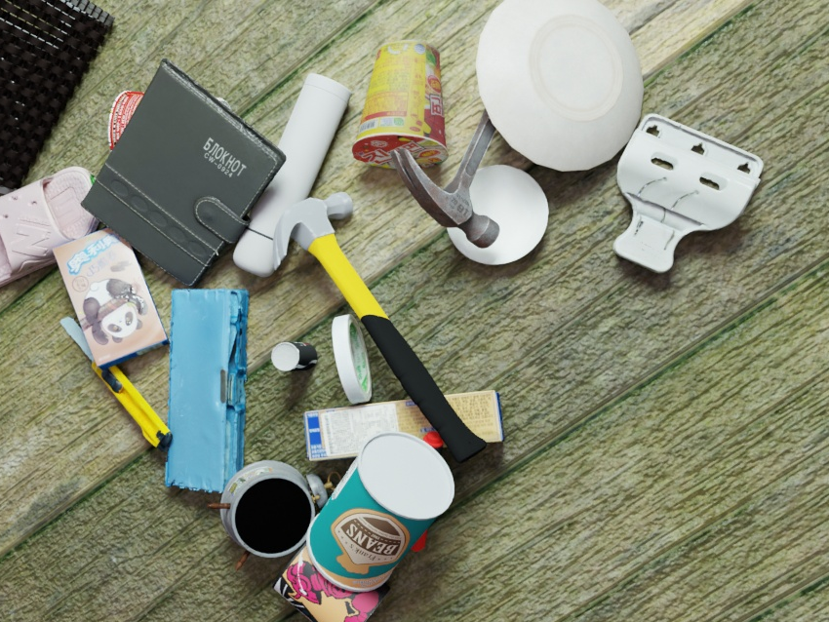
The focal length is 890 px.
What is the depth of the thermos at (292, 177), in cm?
98.8
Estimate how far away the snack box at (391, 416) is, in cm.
95.4
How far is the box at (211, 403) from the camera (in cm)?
101.4
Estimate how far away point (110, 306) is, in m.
1.025
